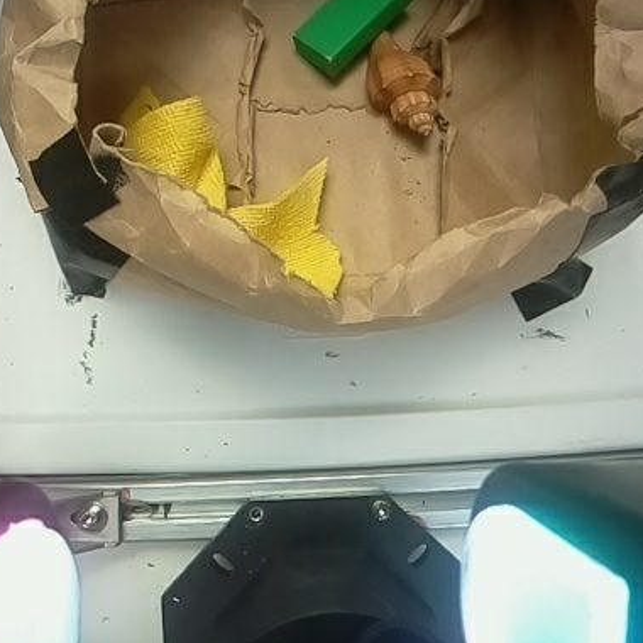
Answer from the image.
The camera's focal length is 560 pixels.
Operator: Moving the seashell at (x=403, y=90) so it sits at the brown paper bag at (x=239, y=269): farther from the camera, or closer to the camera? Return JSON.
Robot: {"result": "closer"}
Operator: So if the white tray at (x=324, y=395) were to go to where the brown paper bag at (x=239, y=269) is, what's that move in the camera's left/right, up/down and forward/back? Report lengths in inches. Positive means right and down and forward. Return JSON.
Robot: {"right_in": -1.6, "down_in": -2.1, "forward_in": -4.6}
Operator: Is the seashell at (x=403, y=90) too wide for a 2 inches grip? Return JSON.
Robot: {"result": false}
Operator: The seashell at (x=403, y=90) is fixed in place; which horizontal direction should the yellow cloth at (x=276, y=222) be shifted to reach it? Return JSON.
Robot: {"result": "right"}
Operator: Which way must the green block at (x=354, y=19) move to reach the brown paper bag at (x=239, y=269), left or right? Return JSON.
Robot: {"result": "left"}
